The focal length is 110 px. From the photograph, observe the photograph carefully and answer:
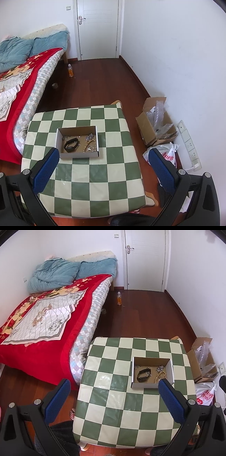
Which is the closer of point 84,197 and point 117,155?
point 84,197

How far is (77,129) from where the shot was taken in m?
0.452

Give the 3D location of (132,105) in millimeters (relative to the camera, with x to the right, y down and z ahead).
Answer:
(240, -88, 1289)

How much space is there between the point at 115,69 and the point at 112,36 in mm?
798

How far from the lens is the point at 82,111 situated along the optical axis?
1.932ft

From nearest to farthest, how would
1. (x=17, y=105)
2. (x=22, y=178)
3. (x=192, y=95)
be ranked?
(x=22, y=178) < (x=17, y=105) < (x=192, y=95)

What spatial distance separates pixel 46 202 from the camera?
10.21 inches

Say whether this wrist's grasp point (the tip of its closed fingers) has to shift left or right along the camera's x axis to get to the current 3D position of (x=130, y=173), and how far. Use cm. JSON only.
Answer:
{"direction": "right", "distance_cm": 9.0}

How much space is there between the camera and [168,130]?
33.95 inches

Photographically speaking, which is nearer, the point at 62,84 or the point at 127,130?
the point at 127,130

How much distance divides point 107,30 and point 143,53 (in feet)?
3.594

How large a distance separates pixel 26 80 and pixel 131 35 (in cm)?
166.0

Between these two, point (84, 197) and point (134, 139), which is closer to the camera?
point (84, 197)

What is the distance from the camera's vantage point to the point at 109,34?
1782 millimetres

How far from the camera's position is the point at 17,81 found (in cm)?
72.1

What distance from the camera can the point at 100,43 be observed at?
1.903m

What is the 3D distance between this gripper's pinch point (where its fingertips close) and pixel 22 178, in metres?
0.099

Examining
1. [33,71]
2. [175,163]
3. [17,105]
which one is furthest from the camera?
[33,71]

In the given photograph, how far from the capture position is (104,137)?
1.627 feet

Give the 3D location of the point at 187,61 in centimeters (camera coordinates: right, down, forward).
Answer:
(57.9, -39.9, 60.6)

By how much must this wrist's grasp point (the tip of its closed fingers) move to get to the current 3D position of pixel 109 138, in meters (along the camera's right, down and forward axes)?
(-0.007, 0.078, 0.368)

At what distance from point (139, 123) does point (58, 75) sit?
161.7 centimetres

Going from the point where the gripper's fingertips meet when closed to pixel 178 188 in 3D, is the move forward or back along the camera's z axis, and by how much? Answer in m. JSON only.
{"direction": "back", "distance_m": 0.078}

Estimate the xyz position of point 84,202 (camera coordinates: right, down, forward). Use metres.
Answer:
(-0.099, 0.346, 0.295)

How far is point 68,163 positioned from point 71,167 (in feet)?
0.092

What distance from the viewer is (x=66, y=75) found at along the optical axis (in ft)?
5.464

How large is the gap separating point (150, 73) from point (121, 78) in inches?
22.45
